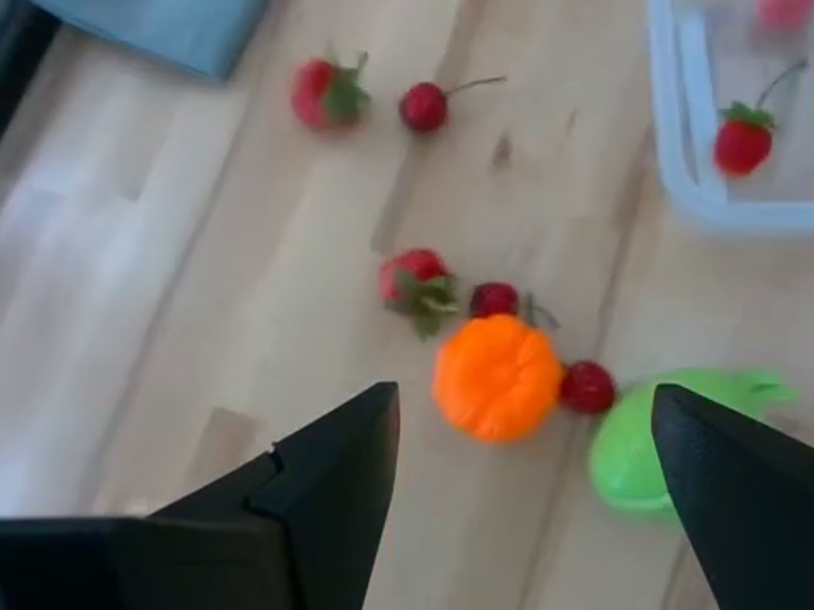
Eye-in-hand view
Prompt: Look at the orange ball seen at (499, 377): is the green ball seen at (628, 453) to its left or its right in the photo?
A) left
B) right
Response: B

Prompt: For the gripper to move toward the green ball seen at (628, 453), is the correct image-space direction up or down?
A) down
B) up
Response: A

